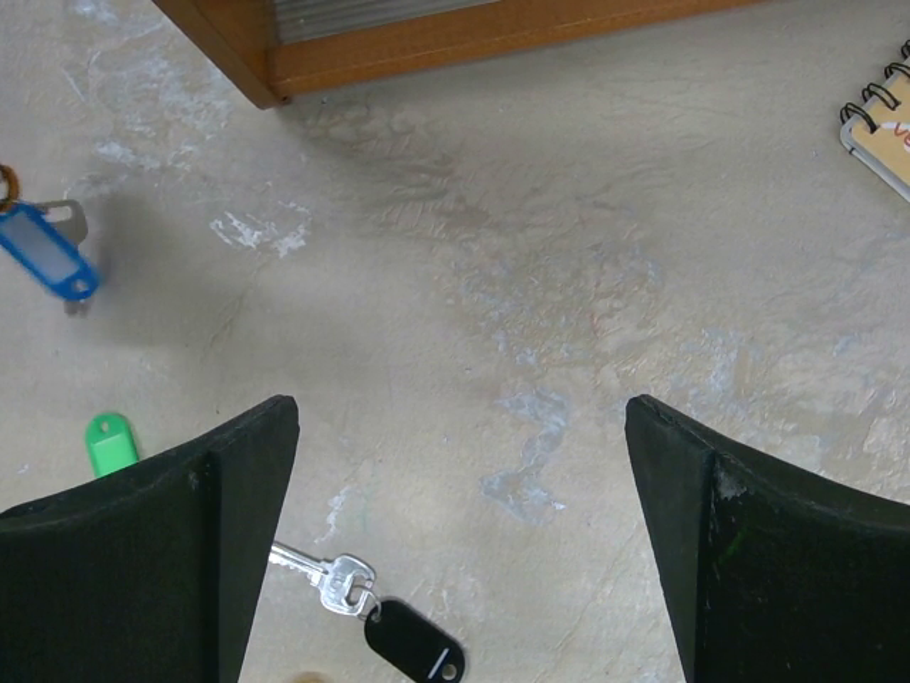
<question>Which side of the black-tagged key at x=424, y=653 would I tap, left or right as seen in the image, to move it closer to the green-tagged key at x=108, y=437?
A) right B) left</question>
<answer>A)</answer>
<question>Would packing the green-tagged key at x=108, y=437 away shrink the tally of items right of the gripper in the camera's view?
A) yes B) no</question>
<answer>B)</answer>
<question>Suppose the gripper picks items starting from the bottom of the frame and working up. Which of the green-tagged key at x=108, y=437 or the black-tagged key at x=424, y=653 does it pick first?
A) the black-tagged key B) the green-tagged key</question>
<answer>A)</answer>
